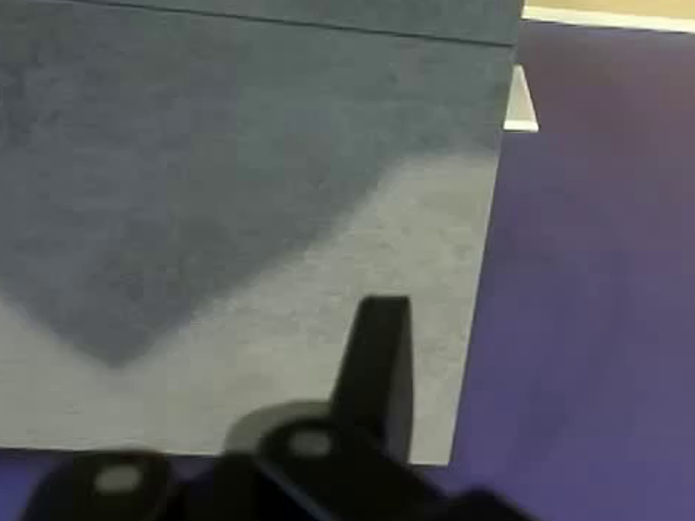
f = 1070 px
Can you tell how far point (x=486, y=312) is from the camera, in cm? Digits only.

65

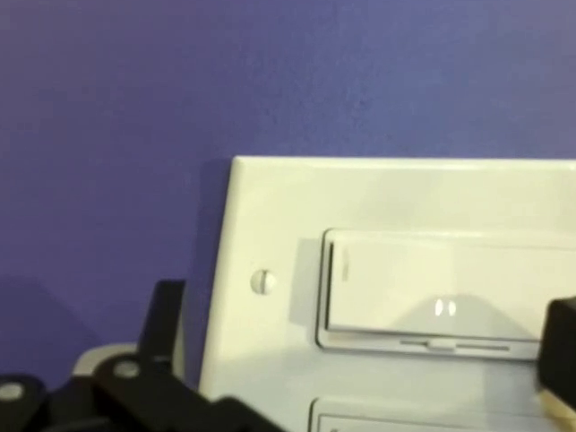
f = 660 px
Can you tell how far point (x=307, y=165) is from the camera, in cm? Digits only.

19

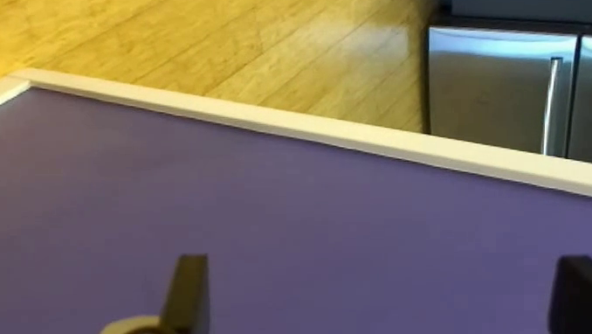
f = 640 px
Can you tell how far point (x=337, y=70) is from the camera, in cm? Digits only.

234

